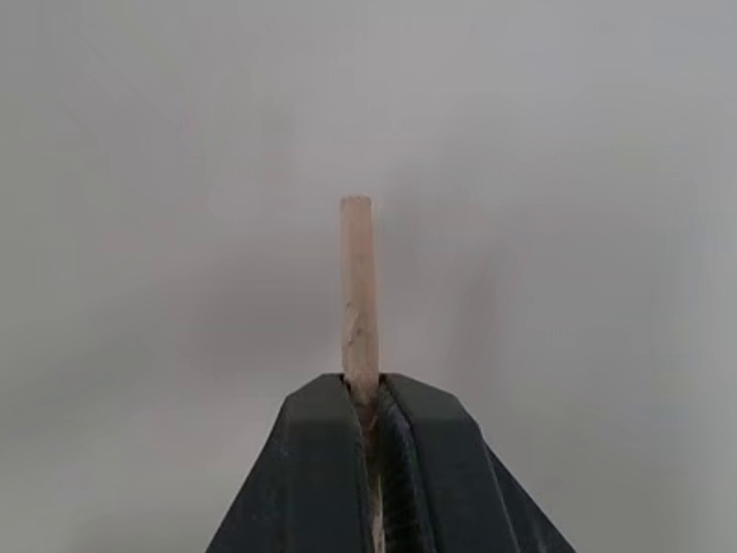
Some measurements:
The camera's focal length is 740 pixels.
Taking depth into account, the spot at pixel (x=466, y=323) and the spot at pixel (x=515, y=333) are 0.01 m apart.
Between the spot at pixel (x=255, y=501) and the spot at pixel (x=504, y=273), the one that lies farther from the camera is the spot at pixel (x=504, y=273).
Of the spot at pixel (x=309, y=448) and the spot at pixel (x=515, y=333), the camera is farther from the spot at pixel (x=515, y=333).
The distance between the camera and the spot at pixel (x=491, y=334) comes out to 0.14 m.
In this image, the depth of the spot at pixel (x=466, y=323) is roughly 0.14 m.
